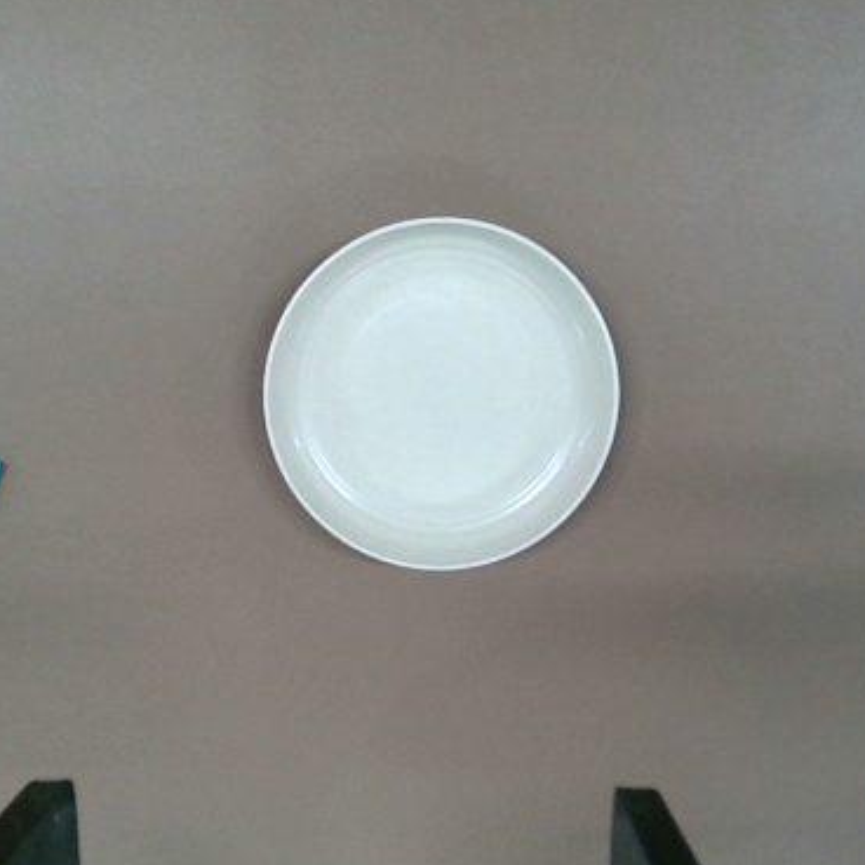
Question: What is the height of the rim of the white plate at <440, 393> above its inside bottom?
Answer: 2.0 centimeters

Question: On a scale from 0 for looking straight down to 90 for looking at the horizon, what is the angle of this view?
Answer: 11 deg

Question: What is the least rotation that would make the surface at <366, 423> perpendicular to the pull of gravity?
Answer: 3 deg

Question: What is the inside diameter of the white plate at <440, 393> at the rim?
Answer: 18.8 centimeters

